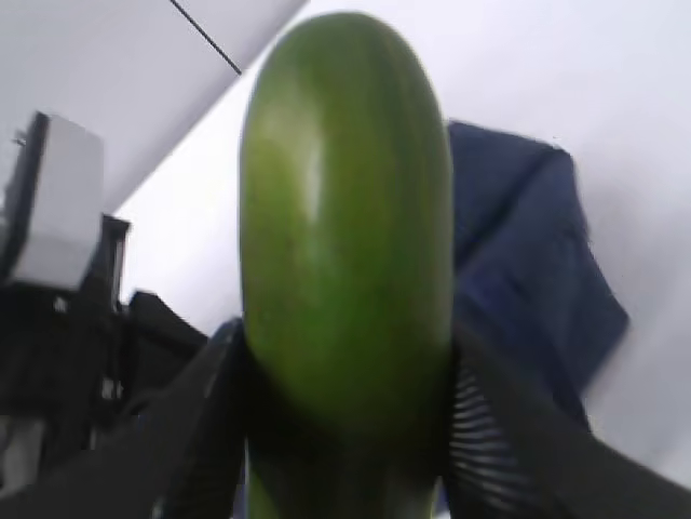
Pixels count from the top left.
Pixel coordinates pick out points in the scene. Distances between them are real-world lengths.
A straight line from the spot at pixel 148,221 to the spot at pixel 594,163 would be 49.3 cm long.
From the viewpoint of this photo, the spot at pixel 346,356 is 8.2 cm away.
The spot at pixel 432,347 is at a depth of 8.9 cm.
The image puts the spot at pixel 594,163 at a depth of 41.4 cm.
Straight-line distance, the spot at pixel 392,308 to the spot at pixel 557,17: 49.0 cm.
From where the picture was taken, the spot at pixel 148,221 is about 64.6 cm away.
